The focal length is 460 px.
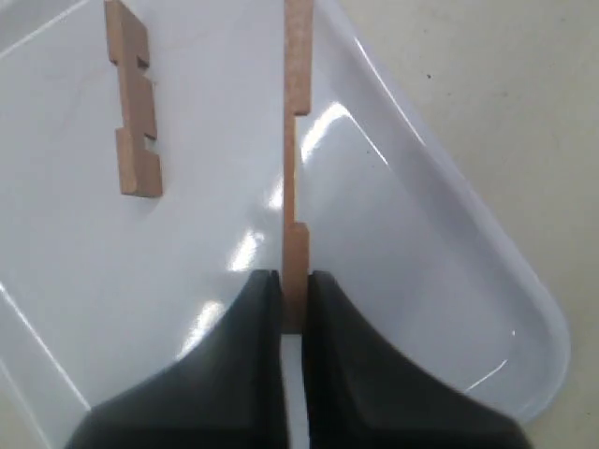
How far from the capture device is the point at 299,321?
109 mm

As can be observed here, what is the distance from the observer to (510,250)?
17.9cm

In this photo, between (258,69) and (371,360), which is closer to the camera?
(371,360)

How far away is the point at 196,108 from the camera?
191 mm

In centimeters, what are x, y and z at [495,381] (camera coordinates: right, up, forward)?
(7.5, -6.8, 17.7)

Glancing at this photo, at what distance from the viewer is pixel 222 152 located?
0.189m

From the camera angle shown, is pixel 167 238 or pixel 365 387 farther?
pixel 167 238

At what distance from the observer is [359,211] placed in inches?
7.23

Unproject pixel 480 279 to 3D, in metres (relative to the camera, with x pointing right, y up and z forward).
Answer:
(0.071, -0.029, 0.179)

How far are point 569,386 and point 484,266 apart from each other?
0.178ft

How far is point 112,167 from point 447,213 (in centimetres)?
13.7

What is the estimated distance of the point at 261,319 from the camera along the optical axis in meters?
0.089

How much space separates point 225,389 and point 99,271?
0.144m

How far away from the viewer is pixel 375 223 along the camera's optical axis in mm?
183

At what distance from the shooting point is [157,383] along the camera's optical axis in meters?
0.065

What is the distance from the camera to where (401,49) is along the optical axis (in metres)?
0.186

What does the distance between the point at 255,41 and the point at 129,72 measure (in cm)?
5.2

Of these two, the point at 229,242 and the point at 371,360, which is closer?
the point at 371,360

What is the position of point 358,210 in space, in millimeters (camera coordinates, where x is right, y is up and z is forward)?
(24, -3, 184)

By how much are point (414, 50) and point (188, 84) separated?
3.66 inches

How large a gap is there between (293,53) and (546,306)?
14.2cm
